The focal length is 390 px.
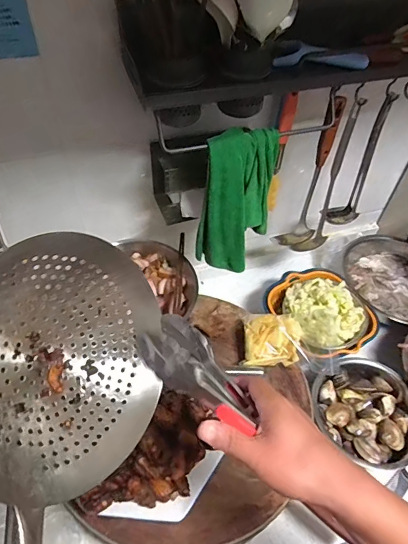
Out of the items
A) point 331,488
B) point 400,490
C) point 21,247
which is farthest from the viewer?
point 400,490

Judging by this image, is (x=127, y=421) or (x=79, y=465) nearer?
(x=79, y=465)

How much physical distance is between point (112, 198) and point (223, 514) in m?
0.555

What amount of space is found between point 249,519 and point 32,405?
0.363m

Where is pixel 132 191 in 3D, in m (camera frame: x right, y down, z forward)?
(-0.133, -0.150, 0.736)

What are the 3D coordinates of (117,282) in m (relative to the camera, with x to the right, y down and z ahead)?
(-0.114, 0.013, 0.520)

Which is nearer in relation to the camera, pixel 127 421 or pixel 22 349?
pixel 22 349

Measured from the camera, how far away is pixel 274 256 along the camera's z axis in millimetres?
1053

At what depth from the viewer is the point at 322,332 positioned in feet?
2.546

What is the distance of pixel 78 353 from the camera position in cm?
51.2

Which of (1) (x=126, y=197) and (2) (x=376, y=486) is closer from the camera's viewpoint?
(2) (x=376, y=486)

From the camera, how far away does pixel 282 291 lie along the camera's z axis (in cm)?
87.4

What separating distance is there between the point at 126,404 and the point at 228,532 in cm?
25.9

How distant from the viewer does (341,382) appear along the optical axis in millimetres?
760

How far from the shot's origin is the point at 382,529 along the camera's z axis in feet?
1.065

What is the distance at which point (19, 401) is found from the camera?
0.446m

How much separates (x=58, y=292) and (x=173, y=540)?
392 millimetres

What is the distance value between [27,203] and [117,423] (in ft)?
1.324

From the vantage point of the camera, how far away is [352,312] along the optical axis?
0.810 m

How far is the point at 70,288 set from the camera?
0.497 m

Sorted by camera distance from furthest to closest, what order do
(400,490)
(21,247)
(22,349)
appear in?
(400,490)
(22,349)
(21,247)

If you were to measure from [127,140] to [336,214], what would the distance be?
449mm

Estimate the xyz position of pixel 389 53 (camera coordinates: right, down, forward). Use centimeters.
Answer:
(28.3, -33.4, 60.3)
